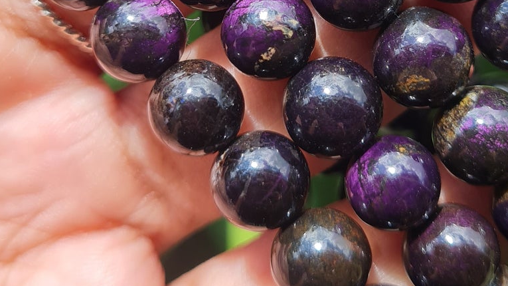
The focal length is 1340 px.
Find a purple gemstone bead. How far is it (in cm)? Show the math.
Location: (259, 181)
Endpoints: (237, 225), (283, 136)
Size in the image = √((283 − 237)² + (225 − 136)²) = 100 px
True size ≈ 1.0 cm
Distance = focal length × true size ÷ size in the image = 1340 × 1.0 ÷ 100 = 13.4 cm
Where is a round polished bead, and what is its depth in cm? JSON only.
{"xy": [321, 259], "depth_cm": 13.2}
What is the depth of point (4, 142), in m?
0.146
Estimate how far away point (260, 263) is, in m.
0.145
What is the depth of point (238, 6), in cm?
13.7
